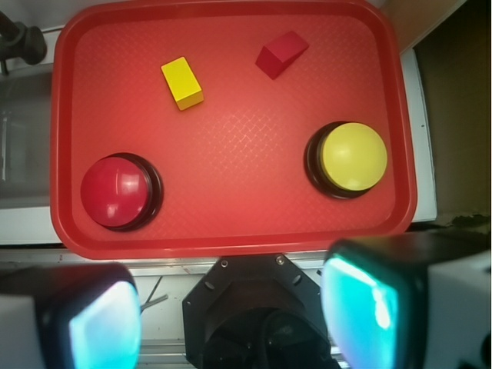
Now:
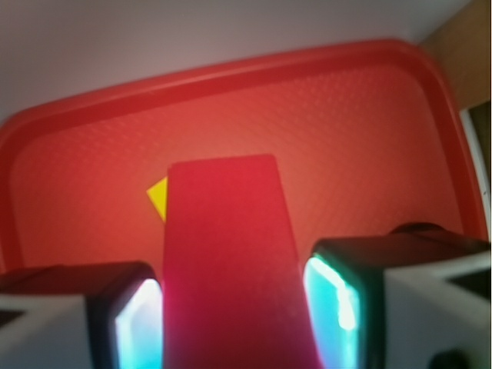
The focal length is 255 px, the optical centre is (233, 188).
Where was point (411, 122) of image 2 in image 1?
[359, 58]
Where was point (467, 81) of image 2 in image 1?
[403, 28]
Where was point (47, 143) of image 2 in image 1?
[103, 30]
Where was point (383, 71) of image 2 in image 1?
[344, 20]
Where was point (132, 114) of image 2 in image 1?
[162, 19]
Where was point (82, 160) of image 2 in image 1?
[123, 43]
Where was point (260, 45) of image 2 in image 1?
out of view
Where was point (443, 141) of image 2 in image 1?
[383, 75]
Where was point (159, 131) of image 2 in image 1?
[177, 32]
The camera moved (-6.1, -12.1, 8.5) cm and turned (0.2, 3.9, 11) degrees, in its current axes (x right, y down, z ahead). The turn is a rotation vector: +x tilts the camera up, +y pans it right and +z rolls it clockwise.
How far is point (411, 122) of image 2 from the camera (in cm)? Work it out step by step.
Same point in image 1: (359, 58)
Lens distortion: too large to triangulate
Depth by eye ≈ 21.9 cm
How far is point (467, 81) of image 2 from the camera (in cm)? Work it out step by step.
Same point in image 1: (403, 28)
Lens distortion: too large to triangulate
Depth by eye ≈ 19.0 cm
